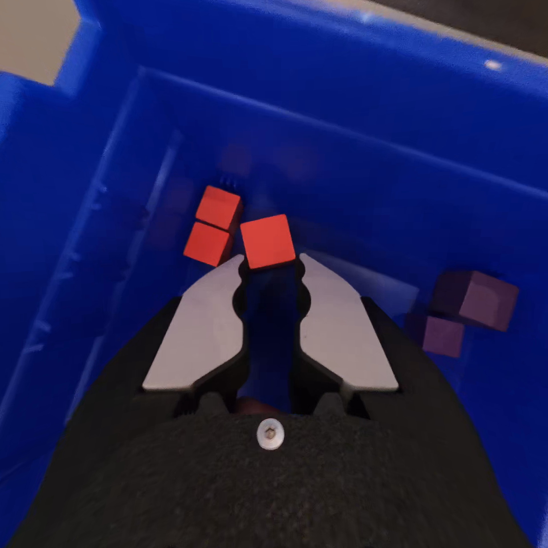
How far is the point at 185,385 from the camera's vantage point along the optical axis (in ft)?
0.203

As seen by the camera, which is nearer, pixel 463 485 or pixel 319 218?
pixel 463 485

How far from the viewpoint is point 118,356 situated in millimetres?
70

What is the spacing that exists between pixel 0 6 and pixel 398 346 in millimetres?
324

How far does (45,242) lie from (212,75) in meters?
0.070

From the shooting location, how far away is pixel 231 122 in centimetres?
8.8

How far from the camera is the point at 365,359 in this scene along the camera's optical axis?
6.9 cm

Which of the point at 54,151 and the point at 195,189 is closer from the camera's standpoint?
the point at 54,151

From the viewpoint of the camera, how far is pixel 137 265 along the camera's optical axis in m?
0.102

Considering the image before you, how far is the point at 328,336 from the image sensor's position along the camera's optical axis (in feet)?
0.250

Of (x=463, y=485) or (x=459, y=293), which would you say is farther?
(x=459, y=293)

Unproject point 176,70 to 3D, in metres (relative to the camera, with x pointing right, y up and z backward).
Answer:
(-0.031, 0.064, -0.073)

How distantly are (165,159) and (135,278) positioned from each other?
0.176 ft

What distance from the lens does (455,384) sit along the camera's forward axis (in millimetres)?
141

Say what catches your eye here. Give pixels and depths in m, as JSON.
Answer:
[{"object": "blue box", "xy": [326, 89], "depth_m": 0.065}, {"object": "red cube", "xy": [268, 241], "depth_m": 0.124}]

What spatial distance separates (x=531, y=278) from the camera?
12.2cm

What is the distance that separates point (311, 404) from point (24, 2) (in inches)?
13.20

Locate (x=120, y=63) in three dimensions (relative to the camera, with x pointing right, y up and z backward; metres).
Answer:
(-0.046, 0.063, -0.069)
